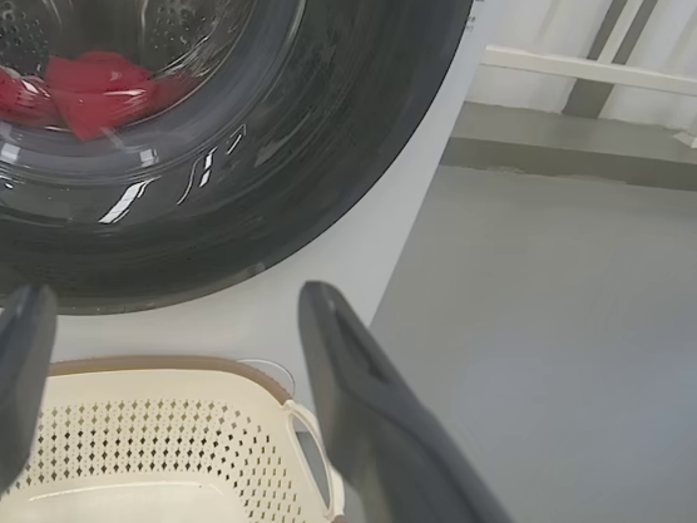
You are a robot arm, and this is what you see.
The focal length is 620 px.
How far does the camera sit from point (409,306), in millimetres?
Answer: 959 mm
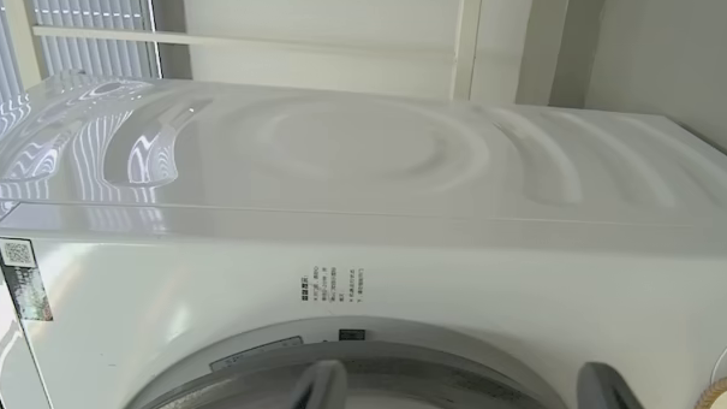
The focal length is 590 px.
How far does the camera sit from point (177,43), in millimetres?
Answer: 1064 mm
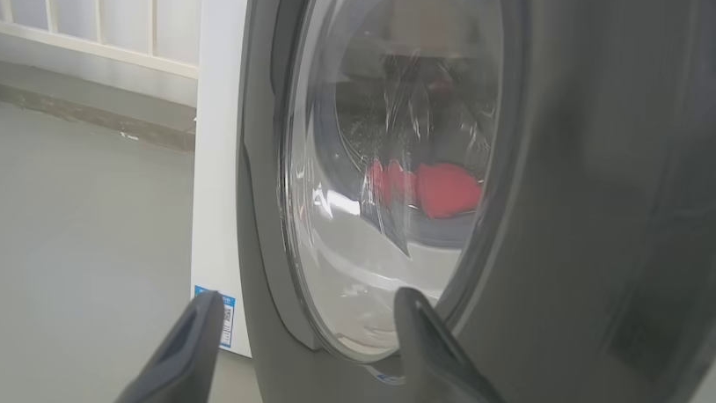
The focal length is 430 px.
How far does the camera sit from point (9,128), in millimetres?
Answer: 1133 mm
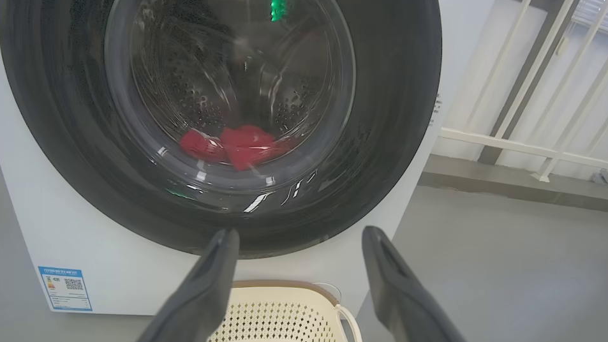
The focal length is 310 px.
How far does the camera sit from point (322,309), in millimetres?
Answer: 556 mm
